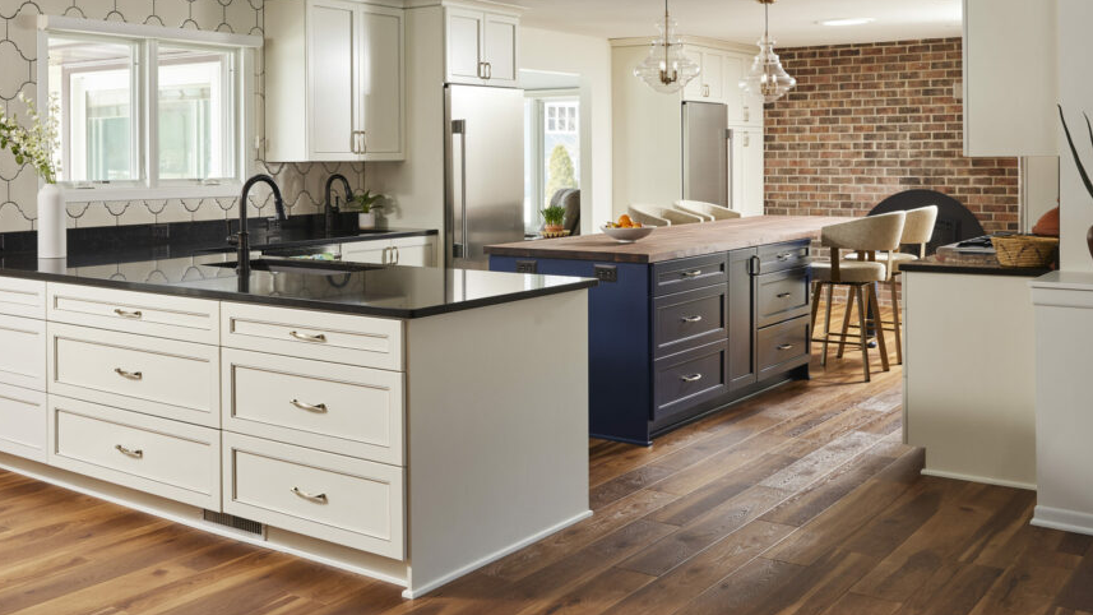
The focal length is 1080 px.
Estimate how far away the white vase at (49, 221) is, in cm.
457.8
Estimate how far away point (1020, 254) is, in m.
4.047
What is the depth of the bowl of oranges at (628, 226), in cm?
515.6
